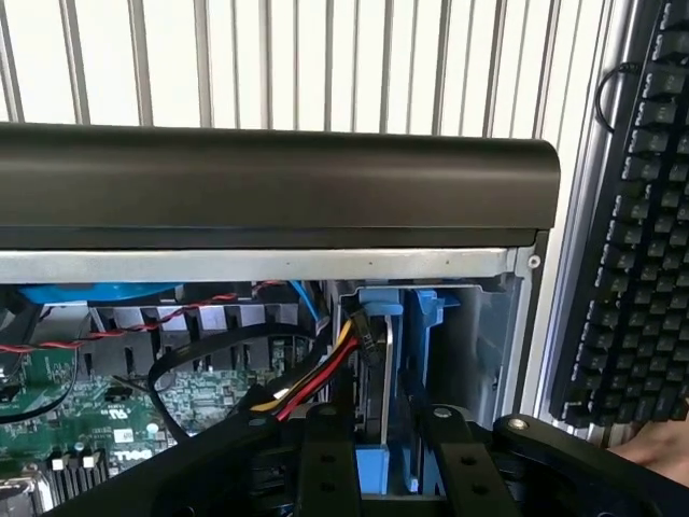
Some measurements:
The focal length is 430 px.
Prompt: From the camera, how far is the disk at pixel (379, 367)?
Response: ~182mm

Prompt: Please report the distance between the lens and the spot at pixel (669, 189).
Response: ~308mm

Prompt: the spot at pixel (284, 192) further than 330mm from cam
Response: No

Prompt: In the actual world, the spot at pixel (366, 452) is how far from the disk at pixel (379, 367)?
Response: ~40mm

